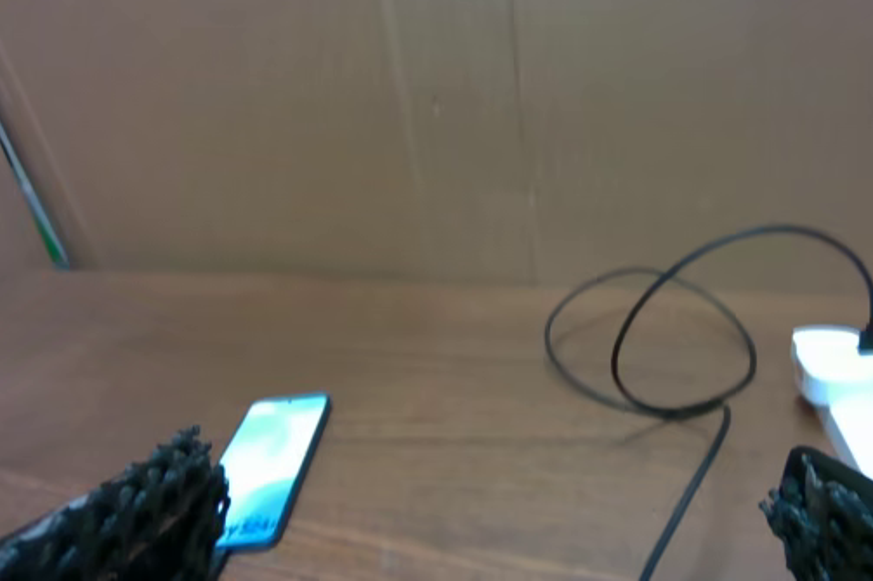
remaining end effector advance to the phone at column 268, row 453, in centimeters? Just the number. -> 28
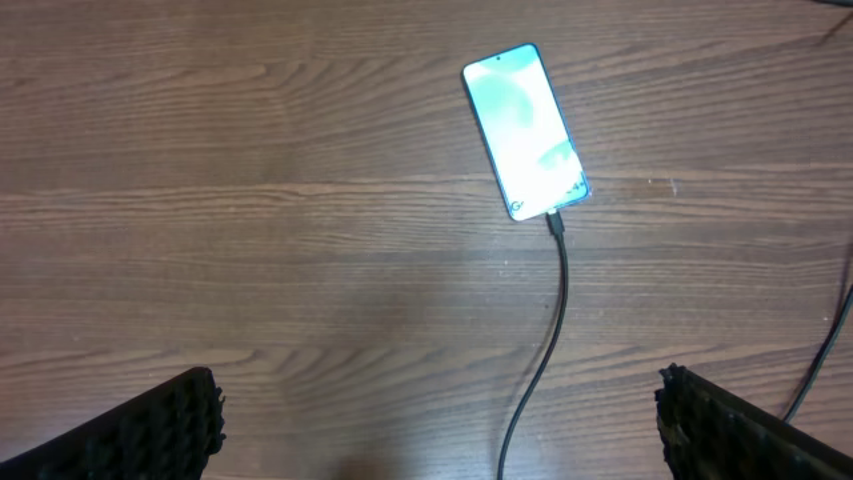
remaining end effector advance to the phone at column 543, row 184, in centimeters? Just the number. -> 31
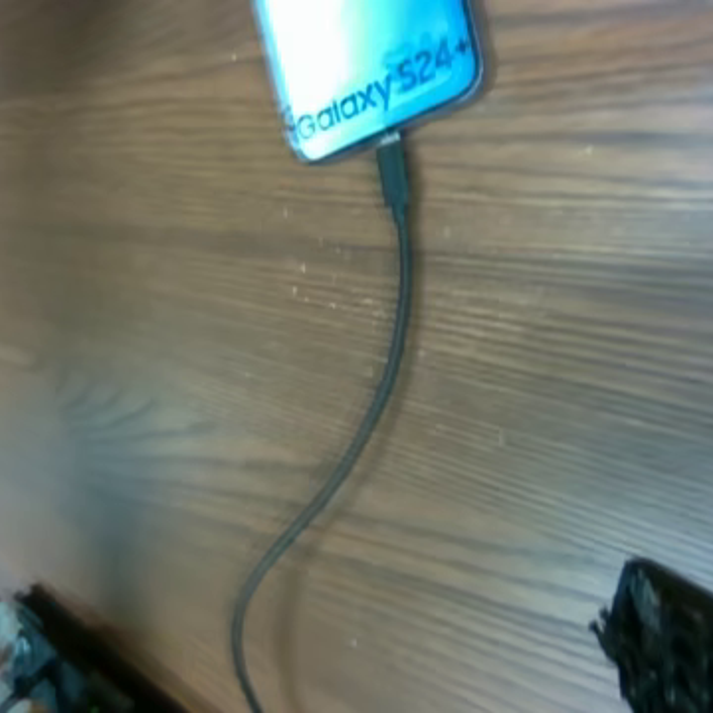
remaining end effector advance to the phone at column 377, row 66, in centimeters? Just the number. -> 15
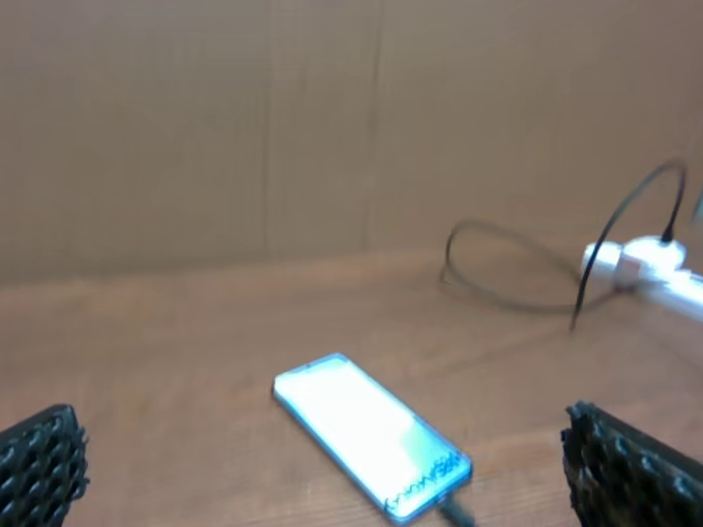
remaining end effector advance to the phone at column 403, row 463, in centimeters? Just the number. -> 16
